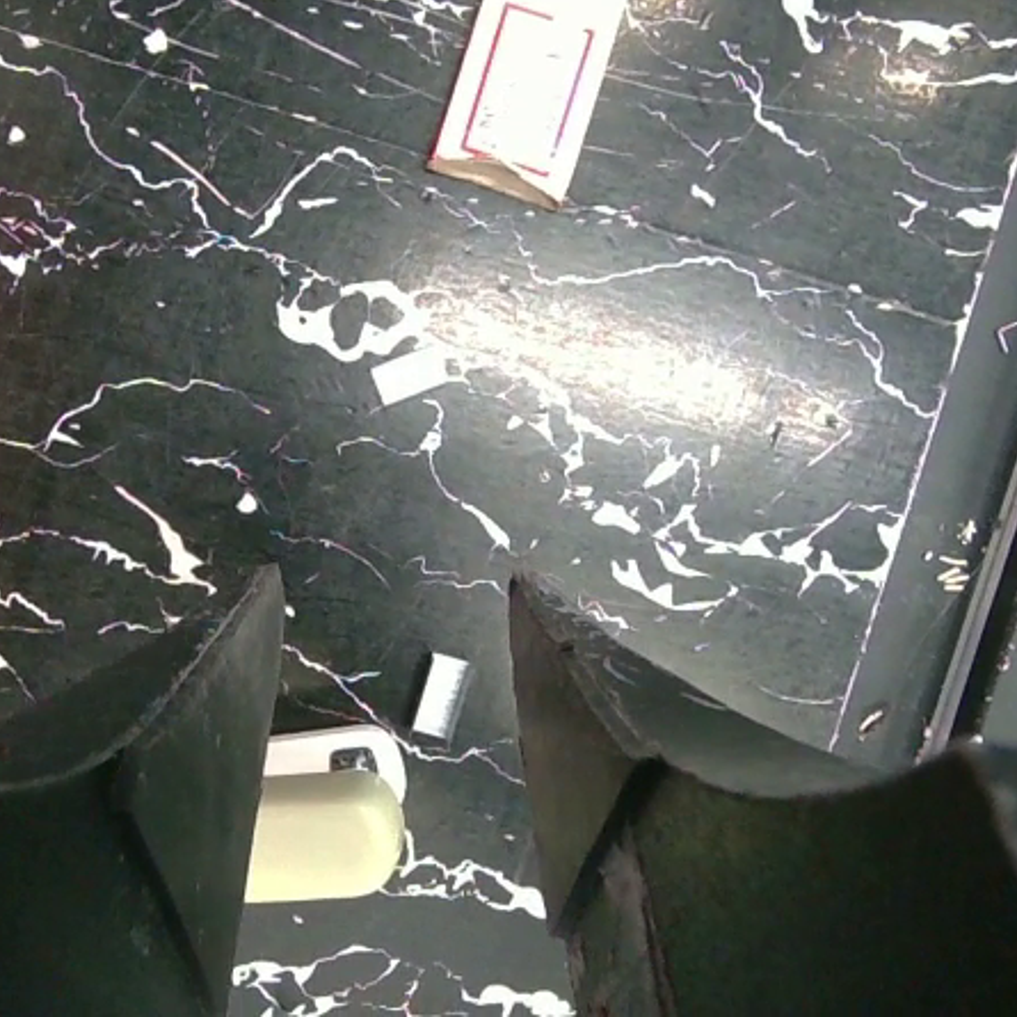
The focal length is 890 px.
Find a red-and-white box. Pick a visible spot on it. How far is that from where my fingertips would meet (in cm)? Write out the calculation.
Where the fingertips would meet: pixel (391, 592), depth ≈ 14.9 cm
Red-and-white box: pixel (549, 12), depth ≈ 24.8 cm
Ahead = object depth - fingertip depth = 24.8 - 14.9 = 9.9 cm
Right of the fingertips ≈ 4.3 cm
Down from the fingertips ≈ -14.9 cm
Total distance = √(ahead² + right² + down²) = √(9.9² + 4.3² + (-14.9)²) = 18.4 cm
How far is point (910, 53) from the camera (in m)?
0.264
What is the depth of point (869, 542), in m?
0.275
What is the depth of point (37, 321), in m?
0.261
